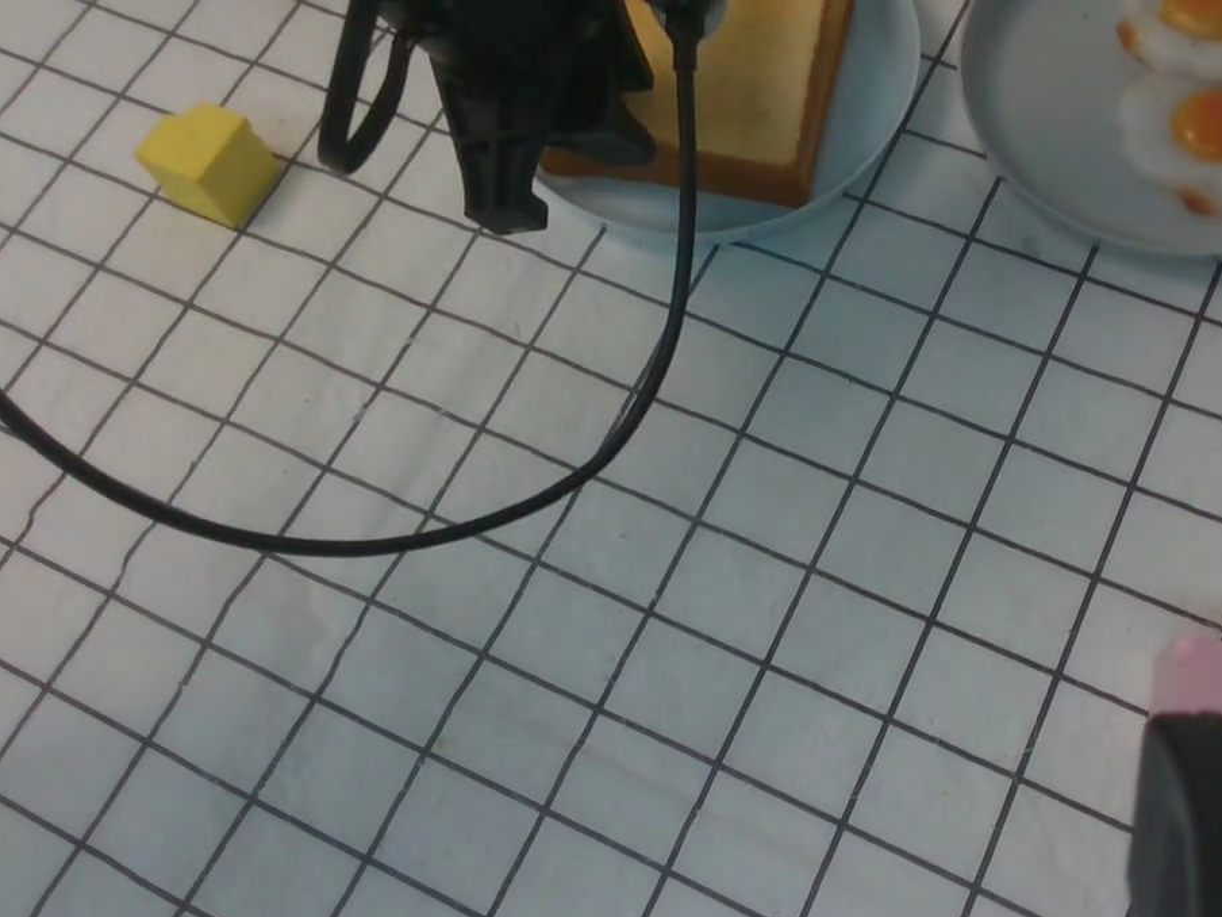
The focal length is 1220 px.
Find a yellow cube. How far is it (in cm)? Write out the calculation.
Location: (202, 153)
Endpoints: (177, 203), (243, 117)
Span in the image = sqrt((243 - 177)^2 + (203 - 117)^2) = 108 px
Actual span ≈ 4.8 cm
Distance = focal length * actual span / span in the image = 1220 * 4.8 / 108 = 54.2 cm
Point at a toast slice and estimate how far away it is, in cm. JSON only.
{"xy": [772, 49], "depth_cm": 50.0}
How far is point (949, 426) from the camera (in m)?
0.478
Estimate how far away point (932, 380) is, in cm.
48.6
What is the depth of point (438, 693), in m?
0.450
